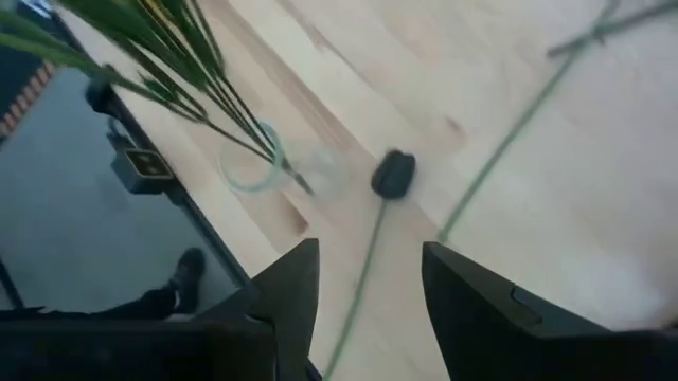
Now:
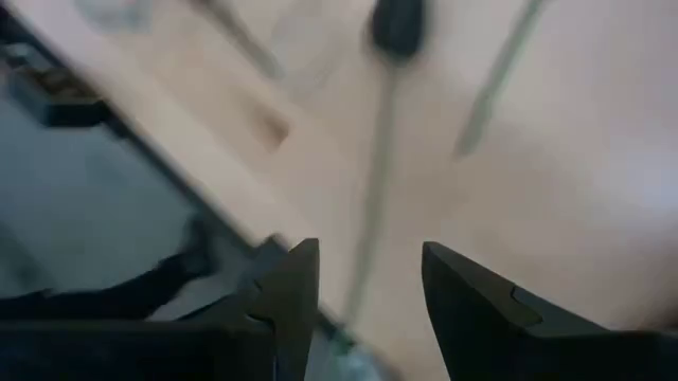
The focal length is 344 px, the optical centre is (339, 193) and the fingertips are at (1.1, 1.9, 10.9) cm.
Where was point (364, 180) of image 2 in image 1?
[357, 271]
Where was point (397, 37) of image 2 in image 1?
[391, 186]
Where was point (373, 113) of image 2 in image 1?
[369, 227]
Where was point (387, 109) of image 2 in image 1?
[378, 226]
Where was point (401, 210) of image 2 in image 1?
[381, 295]
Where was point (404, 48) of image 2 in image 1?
[393, 194]
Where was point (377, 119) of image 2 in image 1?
[371, 231]
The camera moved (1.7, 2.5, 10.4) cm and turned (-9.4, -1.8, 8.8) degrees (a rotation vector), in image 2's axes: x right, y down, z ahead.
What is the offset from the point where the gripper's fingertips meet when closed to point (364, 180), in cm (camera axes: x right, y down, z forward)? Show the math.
In image 1: (357, 271)
Lens distortion: small
With the camera's turn undone = (357, 271) rotated by (9.4, 1.8, -8.8) degrees = (375, 209)
Shift in y = 209 - 180 = 29 px
Pixels from centre = 209 - 193 = 16 px
Depth = (focal length * move down - pixels from centre * move ahead) / shift = (344 * 2.5 - 16 * 10.4) / 29 = (860 - 166.4) / 29 = 693.6 / 29 = 23.9 cm
Right of the camera = (x - centre x) * depth / focal length = (364 - 339) * 23.9 / 344 = 1.7 cm
Down from the camera = (y - centre y) * depth / focal length = (180 - 193) * 23.9 / 344 = -0.9 cm
From the fingertips = (right, down, depth) - fingertips = (1.7, -0.9, 23.9) - (1.1, 1.9, 10.9) = (0.6, -2.8, 13.0) cm
Is that point where the fingertips would close? no
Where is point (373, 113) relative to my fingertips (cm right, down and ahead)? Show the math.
In image 1: (369, 227)
Lens distortion: small
With the camera's turn undone = (369, 227) rotated by (9.4, 1.8, -8.8) degrees = (380, 165)
Shift in y = 165 - 113 = 52 px
Pixels from centre = 165 - 193 = -28 px
Depth = (focal length * move down - pixels from centre * move ahead) / shift = (344 * 2.5 - (-28) * 10.4) / 52 = (860 - (-291.2)) / 52 = 1151.2 / 52 = 22.1 cm
Right of the camera = (x - centre x) * depth / focal length = (373 - 339) * 22.1 / 344 = 2.2 cm
Down from the camera = (y - centre y) * depth / focal length = (113 - 193) * 22.1 / 344 = -5.1 cm
From the fingertips = (right, down, depth) - fingertips = (2.2, -5.1, 22.1) - (1.1, 1.9, 10.9) = (1.1, -7.0, 11.2) cm
Is that point where the fingertips would close? no
